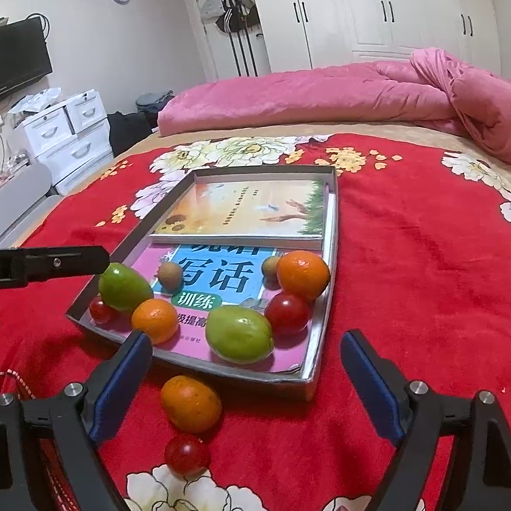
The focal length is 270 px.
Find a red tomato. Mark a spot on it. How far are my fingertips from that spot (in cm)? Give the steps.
Where the fingertips would meet: pixel (250, 333), depth: about 12.9 cm
Red tomato: pixel (288, 313), depth: about 18.4 cm
Ahead = object depth - fingertip depth = 18.4 - 12.9 = 5.5 cm
Right of the fingertips: about 2.7 cm
Down from the fingertips: about 0.1 cm
Distance = sqrt(ahead^2 + right^2 + down^2) = sqrt(5.5^2 + 2.7^2 + 0.1^2) = 6.1 cm
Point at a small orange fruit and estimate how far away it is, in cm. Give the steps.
Pixel: (303, 271)
Edges: (277, 263), (328, 284)
Span in pixels = sqrt((328 - 277)^2 + (284 - 263)^2) = 55 px
Actual span: about 4.3 cm
Distance from the camera = focal length * actual span / span in pixels = 270 * 4.3 / 55 = 21.1 cm
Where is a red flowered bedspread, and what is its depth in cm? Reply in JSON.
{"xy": [455, 281], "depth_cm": 19.0}
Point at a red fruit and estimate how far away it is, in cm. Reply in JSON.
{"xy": [186, 454], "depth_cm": 13.2}
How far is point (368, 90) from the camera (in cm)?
56.1
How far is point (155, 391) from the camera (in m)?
0.180
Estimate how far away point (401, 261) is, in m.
0.224
